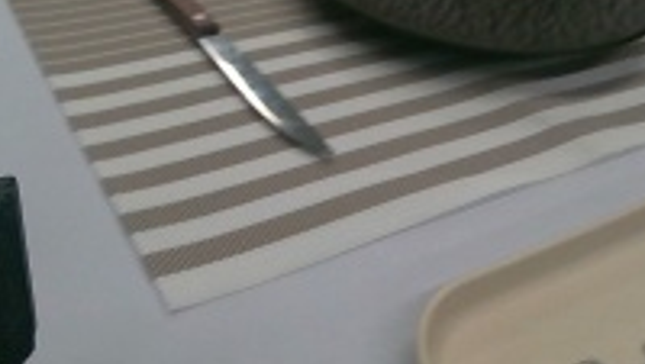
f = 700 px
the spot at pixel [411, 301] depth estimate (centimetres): 22.8
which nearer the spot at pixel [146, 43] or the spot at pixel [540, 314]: spot at pixel [540, 314]
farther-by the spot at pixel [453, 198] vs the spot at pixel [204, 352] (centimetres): 6.4
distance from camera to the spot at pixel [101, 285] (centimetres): 22.1
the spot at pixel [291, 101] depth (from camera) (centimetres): 31.2
